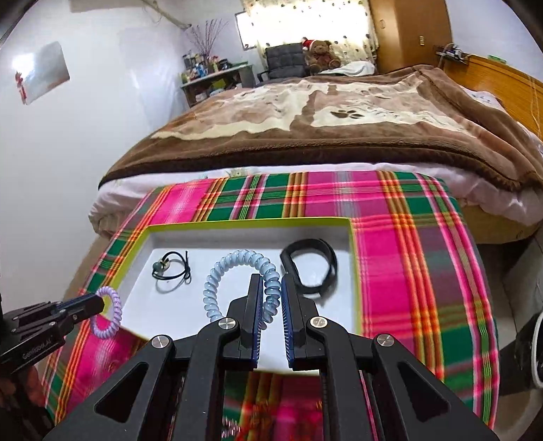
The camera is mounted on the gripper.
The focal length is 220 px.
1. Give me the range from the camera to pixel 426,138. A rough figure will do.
Pixel 426,138 sits about 0.36 meters away.
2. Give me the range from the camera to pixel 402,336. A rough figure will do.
Pixel 402,336 sits about 0.14 meters away.
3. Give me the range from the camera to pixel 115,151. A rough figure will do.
Pixel 115,151 sits about 1.27 meters away.
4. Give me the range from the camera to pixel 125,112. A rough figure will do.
Pixel 125,112 sits about 1.31 meters away.
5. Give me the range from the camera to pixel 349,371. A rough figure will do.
Pixel 349,371 sits about 0.05 meters away.
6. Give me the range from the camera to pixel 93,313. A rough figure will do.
Pixel 93,313 sits about 0.14 meters away.
